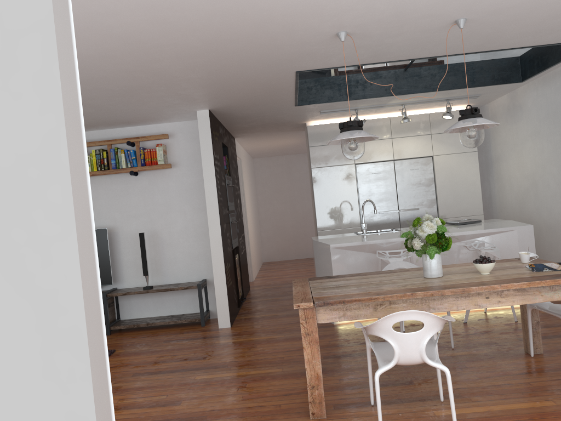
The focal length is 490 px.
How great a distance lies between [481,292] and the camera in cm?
299

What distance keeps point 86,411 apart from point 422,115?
662cm

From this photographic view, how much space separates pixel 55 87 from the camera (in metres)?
1.11

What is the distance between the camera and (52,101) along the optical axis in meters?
1.11

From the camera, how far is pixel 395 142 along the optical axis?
700 cm

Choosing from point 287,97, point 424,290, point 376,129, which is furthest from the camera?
point 376,129

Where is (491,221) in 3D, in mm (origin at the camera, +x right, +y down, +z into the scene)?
(2493, 126, 5734)

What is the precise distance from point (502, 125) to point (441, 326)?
16.0 ft

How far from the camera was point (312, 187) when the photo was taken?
718 cm

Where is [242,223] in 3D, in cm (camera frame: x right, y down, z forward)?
(-61, 21, 794)

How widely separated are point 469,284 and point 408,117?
442 cm

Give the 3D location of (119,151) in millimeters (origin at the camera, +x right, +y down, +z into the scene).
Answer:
(-1973, -723, 5961)

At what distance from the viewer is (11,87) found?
1114mm

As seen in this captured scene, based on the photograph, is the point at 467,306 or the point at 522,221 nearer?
the point at 467,306

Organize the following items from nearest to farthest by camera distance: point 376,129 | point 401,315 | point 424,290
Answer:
point 401,315, point 424,290, point 376,129

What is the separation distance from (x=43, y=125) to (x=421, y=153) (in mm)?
6449

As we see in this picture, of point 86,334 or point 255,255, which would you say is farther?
point 255,255

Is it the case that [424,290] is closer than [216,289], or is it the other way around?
[424,290]

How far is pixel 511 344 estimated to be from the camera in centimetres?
403

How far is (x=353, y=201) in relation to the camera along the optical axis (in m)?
7.03

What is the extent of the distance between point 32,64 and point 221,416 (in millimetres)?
2680

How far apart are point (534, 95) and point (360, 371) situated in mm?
4050

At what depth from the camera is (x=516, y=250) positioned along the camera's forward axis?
509cm
